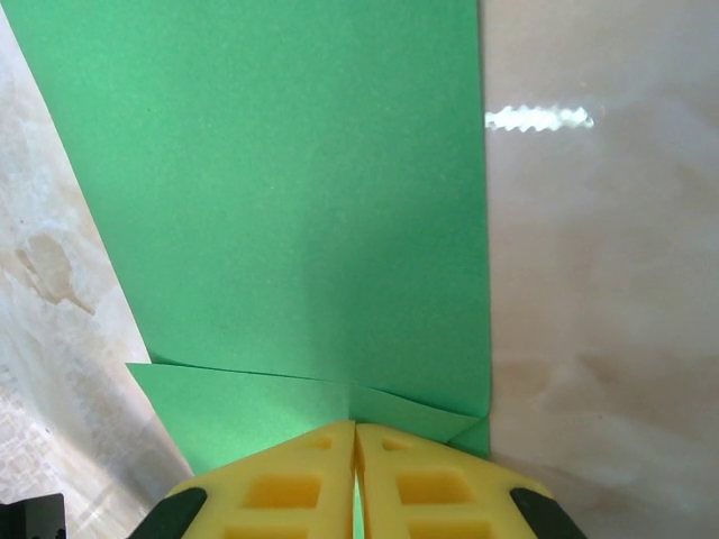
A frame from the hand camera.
[INFO] depth of the point at x=425, y=229: 3 inches
[INFO] dist the paper seen at x=293, y=191 to the point at x=306, y=447: 2 inches
[INFO] true distance the point at x=463, y=352 to the point at x=637, y=473: 1 inch
